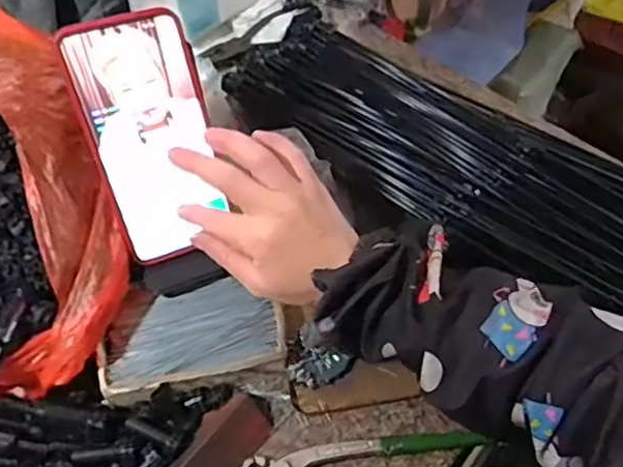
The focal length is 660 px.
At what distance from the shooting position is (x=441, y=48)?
32.17 inches

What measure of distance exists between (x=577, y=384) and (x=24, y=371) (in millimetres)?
335

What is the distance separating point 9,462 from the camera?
0.44 m

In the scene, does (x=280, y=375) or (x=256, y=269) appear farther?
(x=280, y=375)

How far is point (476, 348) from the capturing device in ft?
1.27

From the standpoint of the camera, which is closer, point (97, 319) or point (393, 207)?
point (97, 319)

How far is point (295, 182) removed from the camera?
43.2 cm

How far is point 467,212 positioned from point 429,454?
0.639 ft

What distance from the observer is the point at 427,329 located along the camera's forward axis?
401mm

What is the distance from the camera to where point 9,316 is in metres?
0.44

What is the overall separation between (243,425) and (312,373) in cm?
6.1

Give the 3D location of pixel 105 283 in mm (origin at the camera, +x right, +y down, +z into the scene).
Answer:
(-135, 33, 451)

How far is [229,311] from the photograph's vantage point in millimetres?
495

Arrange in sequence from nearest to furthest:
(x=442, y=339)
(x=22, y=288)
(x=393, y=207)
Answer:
(x=442, y=339) → (x=22, y=288) → (x=393, y=207)

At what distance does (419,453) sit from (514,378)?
0.399 ft

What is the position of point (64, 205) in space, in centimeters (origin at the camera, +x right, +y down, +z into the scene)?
(-15.8, -1.8, 44.4)

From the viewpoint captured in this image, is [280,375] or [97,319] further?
[280,375]

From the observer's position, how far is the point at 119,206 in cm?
46.3

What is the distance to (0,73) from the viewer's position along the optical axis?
0.44m

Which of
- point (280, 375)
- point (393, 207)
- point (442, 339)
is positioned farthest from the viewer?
point (393, 207)

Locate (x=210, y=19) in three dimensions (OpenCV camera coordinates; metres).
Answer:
(-0.099, -0.213, 0.672)

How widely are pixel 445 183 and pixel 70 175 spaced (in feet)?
0.95

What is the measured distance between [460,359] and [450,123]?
254mm
